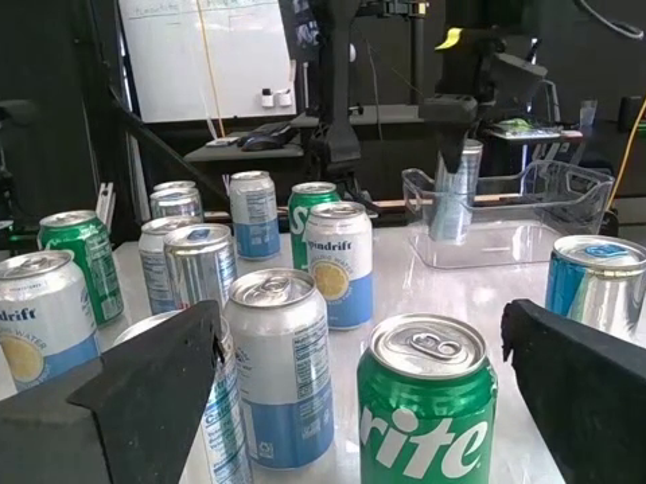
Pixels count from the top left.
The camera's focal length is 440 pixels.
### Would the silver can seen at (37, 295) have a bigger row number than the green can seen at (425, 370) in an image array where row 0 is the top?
no

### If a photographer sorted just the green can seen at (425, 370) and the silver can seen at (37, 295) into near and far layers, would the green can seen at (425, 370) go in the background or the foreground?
the foreground

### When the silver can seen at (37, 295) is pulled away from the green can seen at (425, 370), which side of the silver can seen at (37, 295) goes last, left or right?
right

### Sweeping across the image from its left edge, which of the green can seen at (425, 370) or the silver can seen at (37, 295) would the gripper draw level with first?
the silver can

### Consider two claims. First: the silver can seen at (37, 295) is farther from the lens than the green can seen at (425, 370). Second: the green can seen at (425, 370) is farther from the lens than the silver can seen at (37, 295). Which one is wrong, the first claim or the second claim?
the second claim

